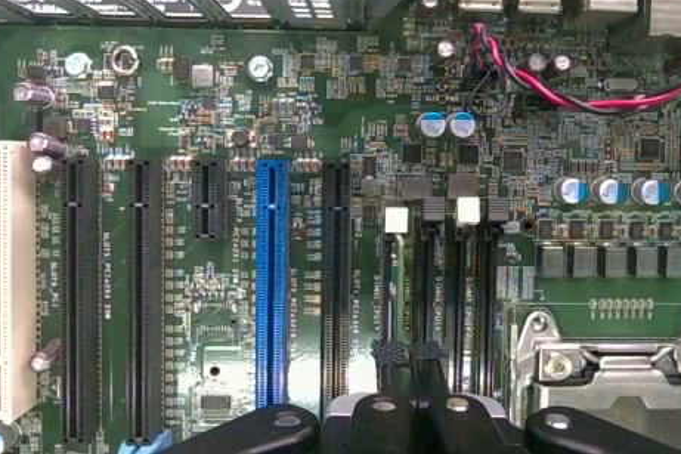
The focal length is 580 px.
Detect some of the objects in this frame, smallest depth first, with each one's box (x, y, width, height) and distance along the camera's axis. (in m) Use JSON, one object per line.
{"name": "silver capacitor", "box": [13, 81, 43, 27], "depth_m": 0.175}
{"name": "silver capacitor", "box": [27, 132, 41, 26], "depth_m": 0.175}
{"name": "silver capacitor", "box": [30, 339, 32, 34], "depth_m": 0.178}
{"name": "black memory slot", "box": [61, 157, 41, 285], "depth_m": 0.179}
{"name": "black expansion slot", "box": [191, 161, 36, 79], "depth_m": 0.180}
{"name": "blue expansion slot", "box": [256, 160, 34, 248], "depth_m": 0.183}
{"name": "black memory slot", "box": [126, 160, 38, 284], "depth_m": 0.184}
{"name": "black memory slot", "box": [321, 161, 31, 250], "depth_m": 0.190}
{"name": "black memory slot", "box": [471, 225, 30, 170], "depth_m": 0.191}

